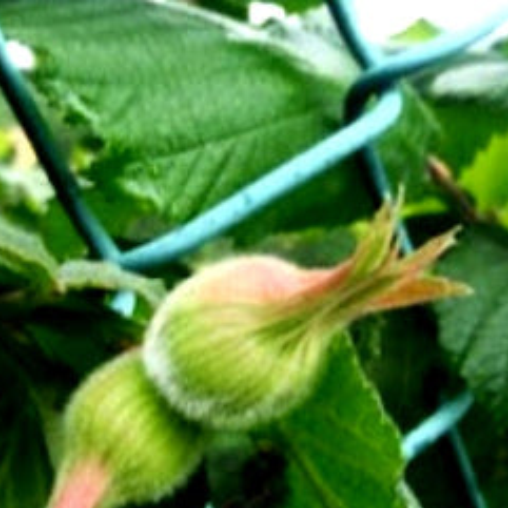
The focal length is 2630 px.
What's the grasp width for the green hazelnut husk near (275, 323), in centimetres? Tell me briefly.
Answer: About 2.0 cm across.
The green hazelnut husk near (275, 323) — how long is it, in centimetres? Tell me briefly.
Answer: Roughly 4.2 cm.
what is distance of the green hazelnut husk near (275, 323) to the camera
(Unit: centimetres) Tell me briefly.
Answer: Looks like 33.9 cm.
